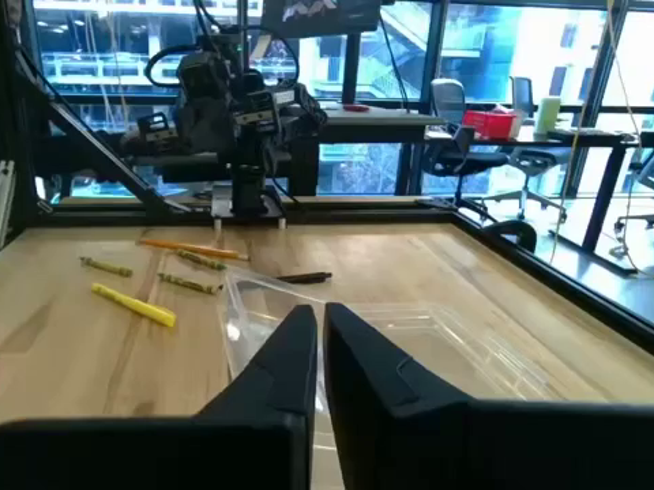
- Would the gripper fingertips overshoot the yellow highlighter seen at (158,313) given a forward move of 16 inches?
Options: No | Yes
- Yes
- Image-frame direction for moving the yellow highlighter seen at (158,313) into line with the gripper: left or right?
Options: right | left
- right
